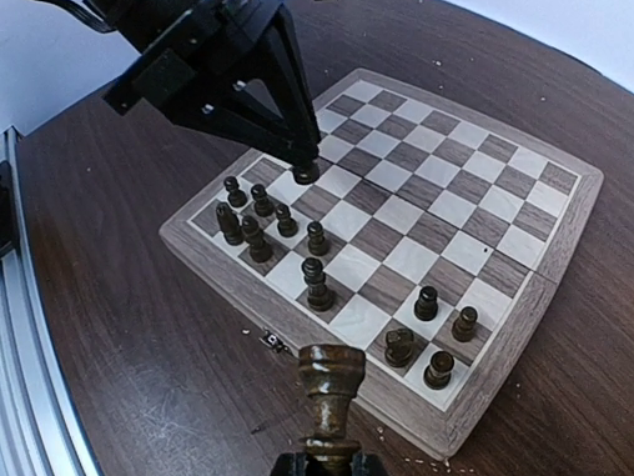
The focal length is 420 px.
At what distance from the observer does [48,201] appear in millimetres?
438

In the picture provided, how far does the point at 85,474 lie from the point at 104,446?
0.091 ft

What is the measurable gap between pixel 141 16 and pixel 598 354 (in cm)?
34.8

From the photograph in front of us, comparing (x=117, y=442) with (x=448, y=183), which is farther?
(x=448, y=183)

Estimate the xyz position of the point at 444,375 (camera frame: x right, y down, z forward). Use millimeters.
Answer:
(73, 78, 226)

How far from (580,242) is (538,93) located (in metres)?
0.220

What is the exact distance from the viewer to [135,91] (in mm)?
156

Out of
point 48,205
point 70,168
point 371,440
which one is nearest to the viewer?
point 371,440

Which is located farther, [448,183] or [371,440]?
[448,183]

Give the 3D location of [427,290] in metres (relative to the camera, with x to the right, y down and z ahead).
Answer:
(0.068, 0.032, 0.254)

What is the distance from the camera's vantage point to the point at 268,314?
11.31 inches

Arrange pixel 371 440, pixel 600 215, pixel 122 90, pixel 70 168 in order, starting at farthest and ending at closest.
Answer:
1. pixel 70 168
2. pixel 600 215
3. pixel 371 440
4. pixel 122 90

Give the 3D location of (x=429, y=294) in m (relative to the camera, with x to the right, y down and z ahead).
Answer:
(0.070, 0.034, 0.253)

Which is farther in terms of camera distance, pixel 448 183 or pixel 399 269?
pixel 448 183

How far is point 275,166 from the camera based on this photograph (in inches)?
14.66

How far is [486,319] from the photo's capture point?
26.1 cm

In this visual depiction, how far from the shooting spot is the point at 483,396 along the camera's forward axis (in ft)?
0.759

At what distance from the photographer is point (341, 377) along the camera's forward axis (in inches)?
3.81

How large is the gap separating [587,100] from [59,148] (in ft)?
2.263

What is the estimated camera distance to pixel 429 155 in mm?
356

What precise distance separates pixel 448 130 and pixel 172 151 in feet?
0.965

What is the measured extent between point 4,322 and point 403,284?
38.0 centimetres

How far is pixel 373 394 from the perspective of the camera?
24.4 cm
